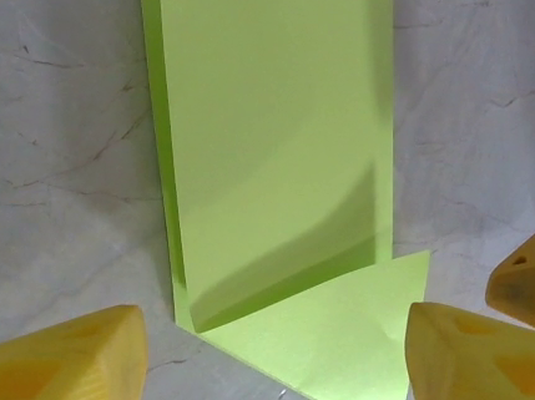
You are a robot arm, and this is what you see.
Query: how far to strafe and how far to raise or lower to aim at the paper at 271,74
a: left by 0.0 inches; down by 1.1 inches
b: left by 0.0 inches; up by 1.1 inches
Result: b
Query: Estimate how far from the lens the paper at 271,74 is.
a: 3.2 inches
b: 10.2 inches
c: 18.1 inches
d: 5.7 inches
Result: d
